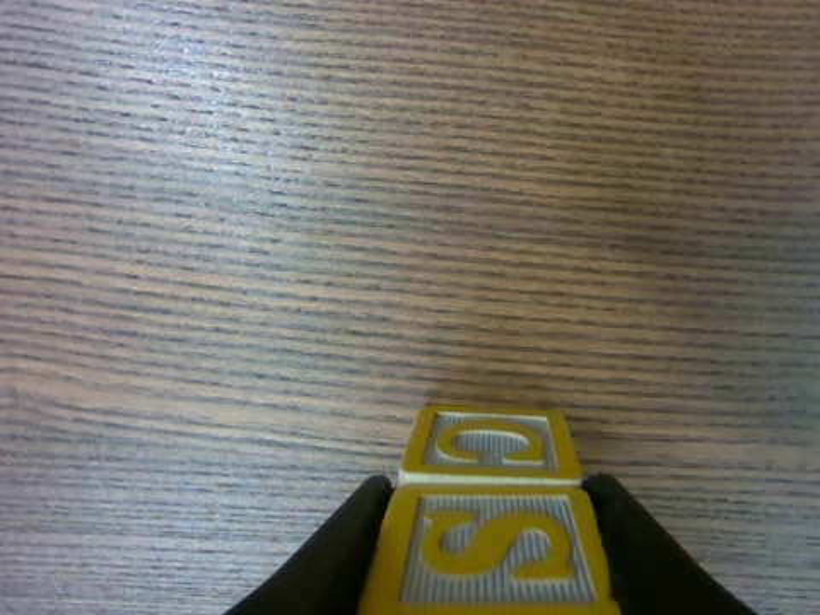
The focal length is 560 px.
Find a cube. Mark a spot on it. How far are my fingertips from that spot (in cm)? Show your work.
Where the fingertips would meet: pixel (488, 505), depth ≈ 9.5 cm
Cube: pixel (475, 446), depth ≈ 9.6 cm
Ahead = object depth - fingertip depth = 9.6 - 9.5 = 0.1 cm
Right of the fingertips ≈ -0.2 cm
Down from the fingertips ≈ -1.0 cm
Straight-line distance = √(ahead² + right² + down²) = √(0.1² + (-0.2)² + (-1.0)²) = 1.0 cm
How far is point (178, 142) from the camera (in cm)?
10.7
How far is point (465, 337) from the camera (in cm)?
11.4
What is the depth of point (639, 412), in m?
0.117
